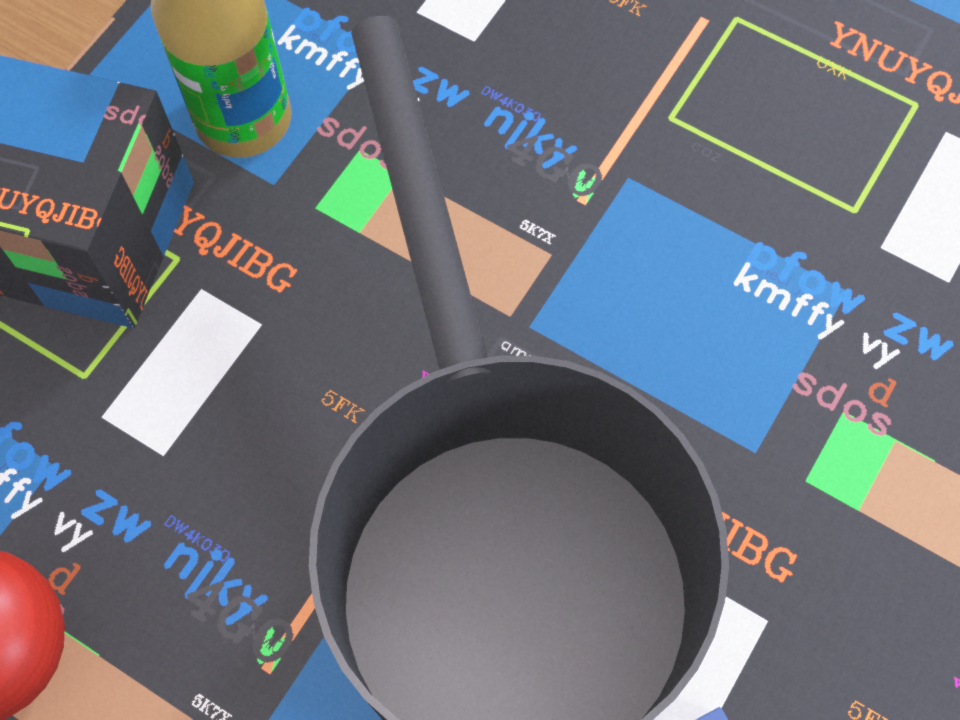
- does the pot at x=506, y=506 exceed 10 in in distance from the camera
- Yes.
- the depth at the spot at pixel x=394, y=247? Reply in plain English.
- The distance between the lens and the spot at pixel x=394, y=247 is 27.1 in.
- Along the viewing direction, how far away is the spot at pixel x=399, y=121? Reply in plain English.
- The spot at pixel x=399, y=121 is at a depth of 22.9 in.
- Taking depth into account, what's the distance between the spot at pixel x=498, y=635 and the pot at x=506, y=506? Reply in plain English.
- The segment joining the spot at pixel x=498, y=635 and the pot at x=506, y=506 has a length of 2.4 in.
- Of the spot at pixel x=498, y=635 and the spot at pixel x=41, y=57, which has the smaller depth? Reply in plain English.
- When the spot at pixel x=498, y=635 and the spot at pixel x=41, y=57 are compared by distance to the camera, the closer is the spot at pixel x=498, y=635.
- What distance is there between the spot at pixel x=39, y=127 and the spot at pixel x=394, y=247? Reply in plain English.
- The distance separating the spot at pixel x=39, y=127 and the spot at pixel x=394, y=247 is roughly 7.3 in.
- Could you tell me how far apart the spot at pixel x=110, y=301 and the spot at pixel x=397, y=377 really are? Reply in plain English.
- distance from the spot at pixel x=110, y=301 to the spot at pixel x=397, y=377 is roughly 5.8 in
